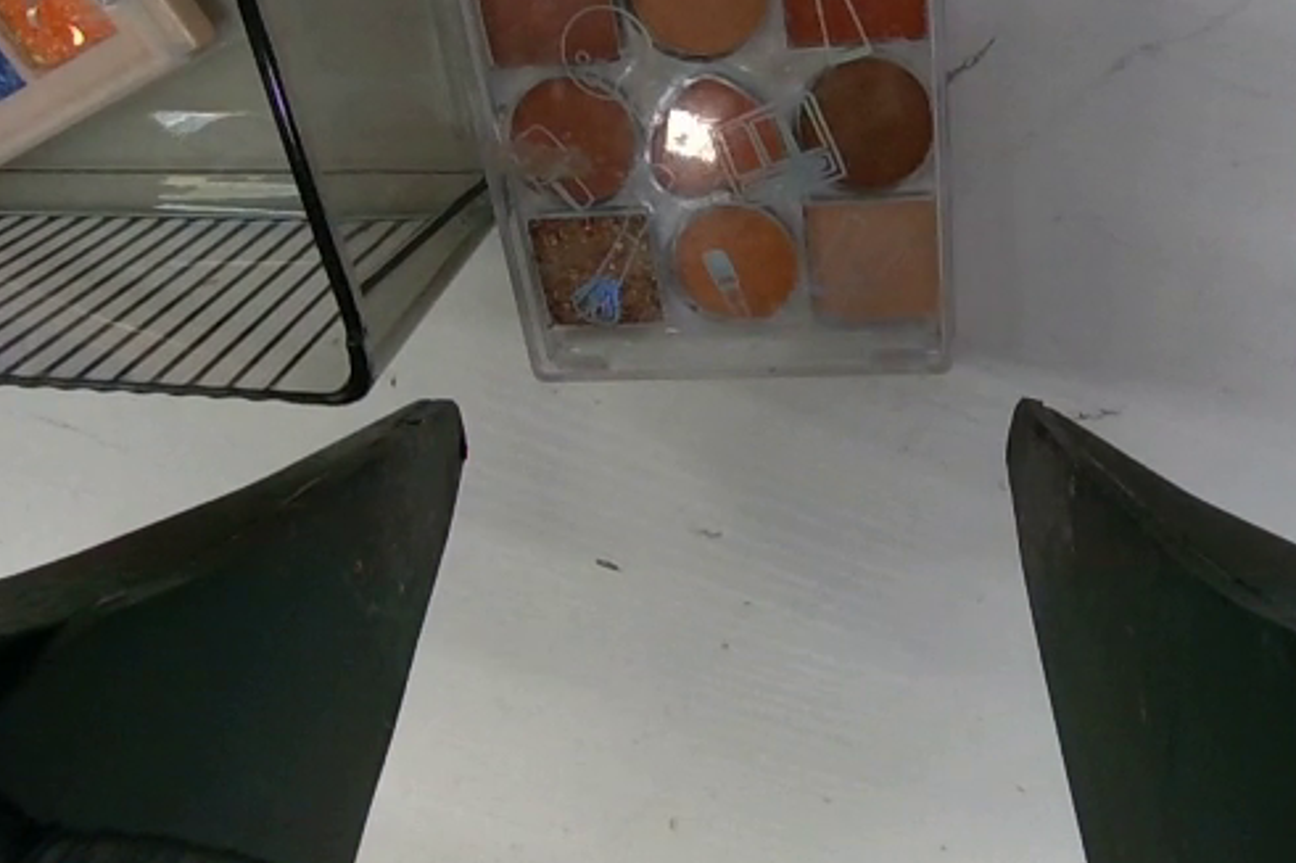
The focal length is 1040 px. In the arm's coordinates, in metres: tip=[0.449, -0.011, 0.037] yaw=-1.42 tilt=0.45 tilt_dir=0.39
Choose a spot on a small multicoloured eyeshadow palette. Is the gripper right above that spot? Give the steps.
Small multicoloured eyeshadow palette: at (708, 104)
Where the gripper would land: (752, 357)
Error right in the image ~ -0.006 m
Error up in the image ~ 0.042 m
Image right, in the arm's axes = (cos(yaw), sin(yaw)) = (cos(-1.42), sin(-1.42)) = (0.150, -0.989)
Image up, in the arm's axes = (-sin(yaw), cos(yaw)) = (0.989, 0.150)
Move = error right * image right + error up * image up = -0.006 * (0.150, -0.989) + 0.042 * (0.989, 0.150) = (0.041, 0.012) m
Goal = tip + move = (0.449, -0.011) + (0.041, 0.012) = (0.490, 0.001) m
Distance to move = sqrt(0.041**2 + 0.012**2) = 0.043 m
Lined up (within 0.02 m)? 0.043 >= 0.02, so no
